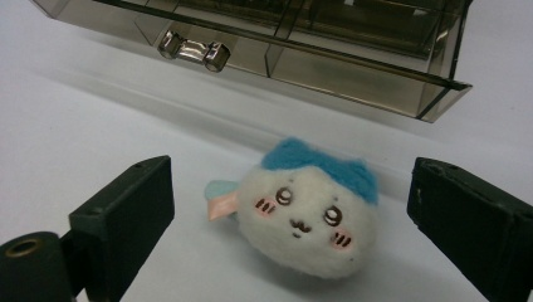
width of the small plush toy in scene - 6.0 cm
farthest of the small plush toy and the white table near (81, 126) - the white table
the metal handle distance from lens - 12.7 cm
